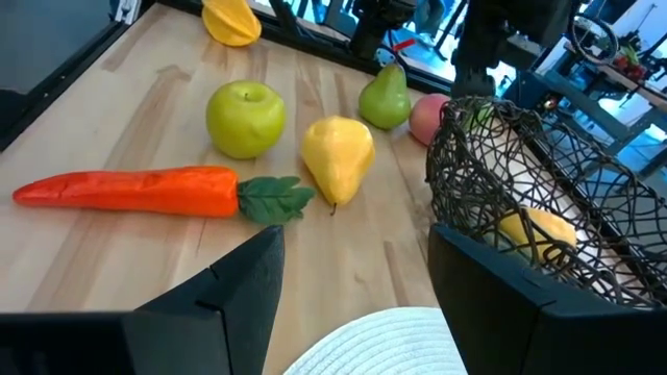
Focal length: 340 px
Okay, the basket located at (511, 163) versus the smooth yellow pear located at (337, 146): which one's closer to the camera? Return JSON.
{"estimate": "smooth yellow pear"}
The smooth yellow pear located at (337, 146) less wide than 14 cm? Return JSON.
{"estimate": true}
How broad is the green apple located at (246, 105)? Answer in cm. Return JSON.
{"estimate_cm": 7.4}
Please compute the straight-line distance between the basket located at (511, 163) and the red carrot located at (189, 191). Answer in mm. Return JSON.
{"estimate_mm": 559}
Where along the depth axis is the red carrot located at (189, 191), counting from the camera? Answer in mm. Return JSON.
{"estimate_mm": 254}
